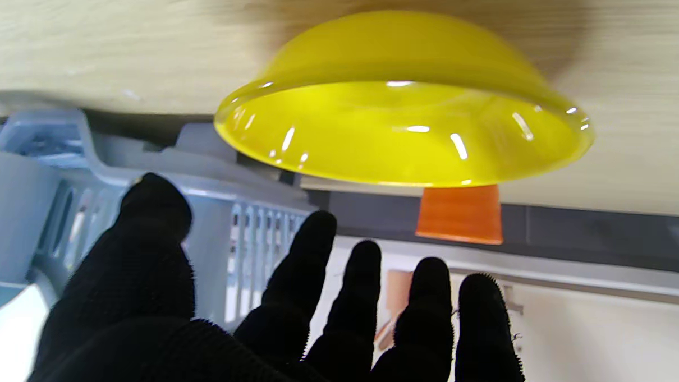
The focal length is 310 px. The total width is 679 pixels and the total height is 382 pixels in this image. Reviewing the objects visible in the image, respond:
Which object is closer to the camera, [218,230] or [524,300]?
[218,230]

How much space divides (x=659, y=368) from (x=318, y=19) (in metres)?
0.686

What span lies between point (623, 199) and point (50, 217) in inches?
26.20

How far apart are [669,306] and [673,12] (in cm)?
59.4

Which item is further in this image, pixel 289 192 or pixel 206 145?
pixel 289 192

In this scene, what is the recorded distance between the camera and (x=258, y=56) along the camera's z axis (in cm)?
16.2

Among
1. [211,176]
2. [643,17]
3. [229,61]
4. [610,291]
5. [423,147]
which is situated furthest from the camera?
[610,291]

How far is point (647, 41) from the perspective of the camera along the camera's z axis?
0.122 m

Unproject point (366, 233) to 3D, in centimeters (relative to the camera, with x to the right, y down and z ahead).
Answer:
(5.5, 8.8, 64.8)

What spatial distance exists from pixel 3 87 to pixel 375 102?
0.994 feet

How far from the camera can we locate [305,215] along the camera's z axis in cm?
42.5

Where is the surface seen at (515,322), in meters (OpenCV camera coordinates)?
(0.299, 0.223, 0.528)

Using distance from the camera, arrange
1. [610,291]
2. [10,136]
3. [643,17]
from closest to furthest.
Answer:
[643,17]
[10,136]
[610,291]

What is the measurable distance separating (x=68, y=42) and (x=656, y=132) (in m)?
0.360

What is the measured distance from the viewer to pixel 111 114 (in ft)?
0.908

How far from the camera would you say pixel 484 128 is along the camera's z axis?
168 millimetres

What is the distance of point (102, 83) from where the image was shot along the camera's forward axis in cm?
21.5

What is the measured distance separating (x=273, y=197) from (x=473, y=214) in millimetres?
188

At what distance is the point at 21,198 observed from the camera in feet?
0.799

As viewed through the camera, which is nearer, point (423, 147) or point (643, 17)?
point (643, 17)

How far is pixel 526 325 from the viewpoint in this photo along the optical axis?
0.524 m

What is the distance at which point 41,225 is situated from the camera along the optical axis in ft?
0.852

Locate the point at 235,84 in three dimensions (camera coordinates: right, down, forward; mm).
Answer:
(-67, -69, 196)
